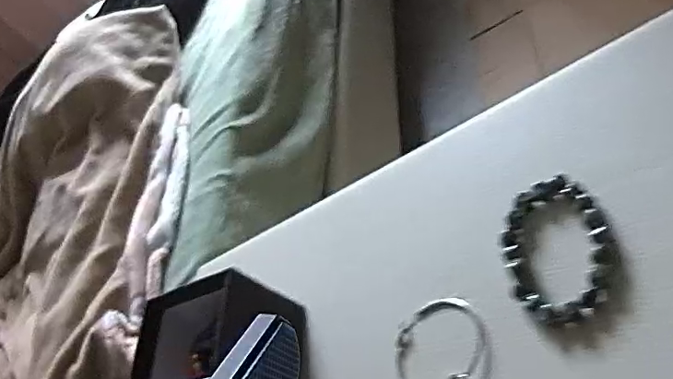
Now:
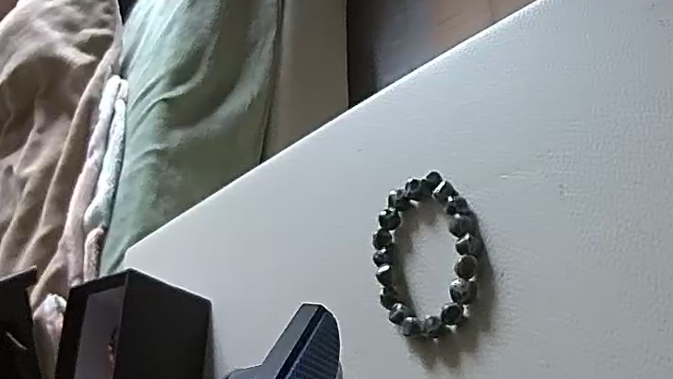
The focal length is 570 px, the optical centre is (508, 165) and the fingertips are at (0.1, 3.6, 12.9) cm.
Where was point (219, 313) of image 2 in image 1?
[315, 317]
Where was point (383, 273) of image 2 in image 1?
[515, 267]
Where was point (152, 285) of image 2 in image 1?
[252, 287]
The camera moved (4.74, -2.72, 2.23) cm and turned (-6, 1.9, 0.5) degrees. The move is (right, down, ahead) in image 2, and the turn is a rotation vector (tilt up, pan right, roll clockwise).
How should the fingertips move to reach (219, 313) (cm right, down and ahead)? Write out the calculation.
Same point in image 1: (315, 317)
Lens distortion: too large to triangulate
Depth ≈ 29.3 cm
Right of the camera ≈ -16.8 cm
Down from the camera ≈ 8.6 cm
Offset = (right, down, depth) - fingertips = (-16.8, 8.6, 29.3) - (0.1, 3.6, 12.9) = (-16.9, 5.0, 16.4) cm
If I closed now, would that point be between the fingertips? no
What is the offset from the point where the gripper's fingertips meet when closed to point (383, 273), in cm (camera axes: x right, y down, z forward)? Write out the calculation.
Same point in image 1: (515, 267)
Lens distortion: small
With the camera's turn undone = (515, 267) rotated by (6, -1.9, -0.5) degrees = (497, 206)
Shift in x = 497 - 383 = 114 px
Pixels from centre = 497 - 508 = -11 px
Depth = (focal length × move right - pixels from centre × move ahead) / shift = (570 × 4.74 - (-11) × 2.23) / 114 = (2701.8 - (-24.53)) / 114 = 2726.33 / 114 = 23.9 cm
Right of the camera ≈ -5.4 cm
Down from the camera ≈ 4.6 cm
Offset = (right, down, depth) - fingertips = (-5.4, 4.6, 23.9) - (0.1, 3.6, 12.9) = (-5.5, 1.0, 11.0) cm
If I closed now, would that point be between the fingertips? no
